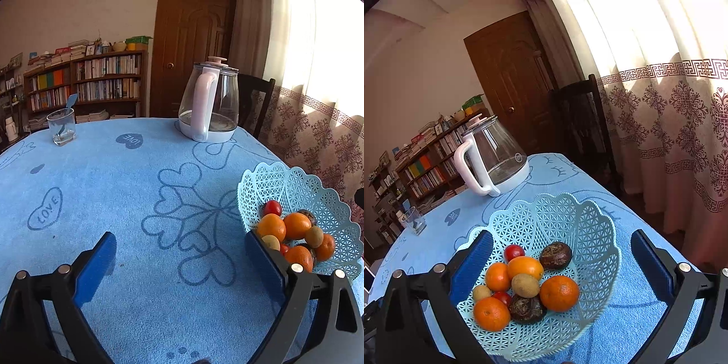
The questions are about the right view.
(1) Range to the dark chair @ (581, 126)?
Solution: 118.9 centimetres.
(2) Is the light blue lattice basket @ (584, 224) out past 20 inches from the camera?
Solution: No.
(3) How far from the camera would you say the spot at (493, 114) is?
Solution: 184.2 centimetres.
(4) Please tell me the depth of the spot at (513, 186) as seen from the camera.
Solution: 43.8 centimetres.
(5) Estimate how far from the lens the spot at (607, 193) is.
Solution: 28.8 centimetres.
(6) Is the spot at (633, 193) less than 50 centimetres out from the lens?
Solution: No.
